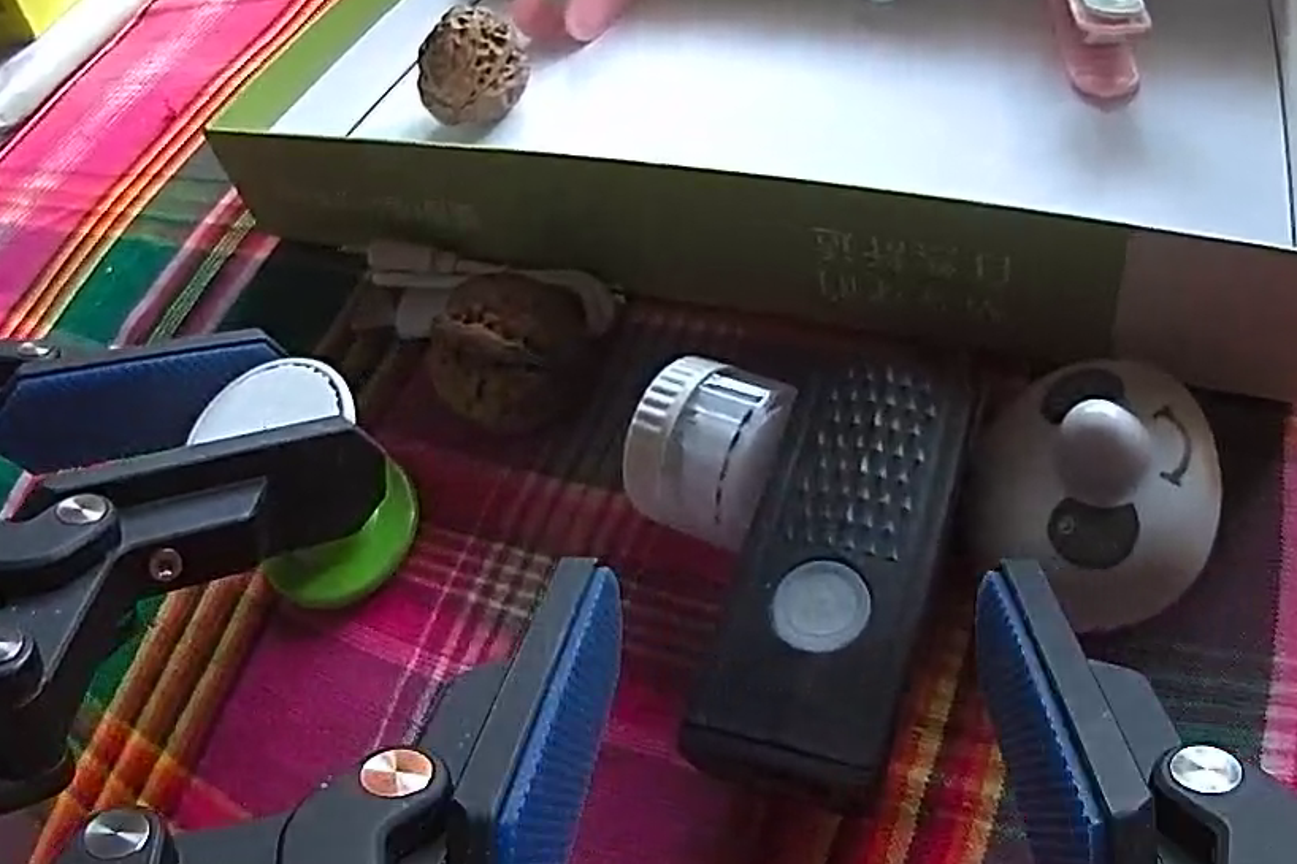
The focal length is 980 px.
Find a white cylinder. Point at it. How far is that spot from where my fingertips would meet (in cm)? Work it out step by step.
Where the fingertips would meet: at (798, 608), depth ~ 12.9 cm
White cylinder: at (706, 443), depth ~ 13.9 cm
Forward = object depth - fingertip depth = 13.9 - 12.9 = 1.0 cm
Right of the fingertips ~ -1.3 cm
Down from the fingertips ~ -2.2 cm
Straight-line distance = sqrt(forward**2 + right**2 + down**2) = sqrt(1.0**2 + (-1.3)**2 + (-2.2)**2) = 2.7 cm
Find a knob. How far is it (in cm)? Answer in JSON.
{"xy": [1096, 490], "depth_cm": 12.8}
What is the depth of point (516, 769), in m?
0.079
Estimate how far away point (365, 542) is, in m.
0.155
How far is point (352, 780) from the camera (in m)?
0.074
